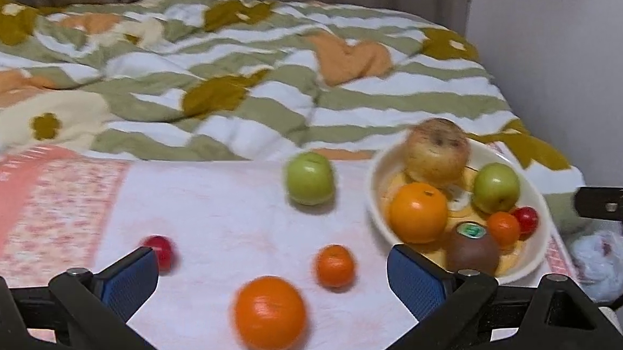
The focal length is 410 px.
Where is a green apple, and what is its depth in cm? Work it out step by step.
Pixel: (308, 170)
Edge pixels: (309, 152), (309, 204)
Apparent span = 204 - 152 = 52 px
Real span ≈ 5.0 cm
Distance = focal length * real span / apparent span = 410 * 5.0 / 52 = 39.4 cm
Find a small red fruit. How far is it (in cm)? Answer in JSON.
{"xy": [527, 216], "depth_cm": 34.3}
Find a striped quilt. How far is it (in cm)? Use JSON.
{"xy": [182, 72], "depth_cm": 90.7}
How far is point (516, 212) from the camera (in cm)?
35.4
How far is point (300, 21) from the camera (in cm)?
112.7
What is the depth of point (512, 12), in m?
1.004
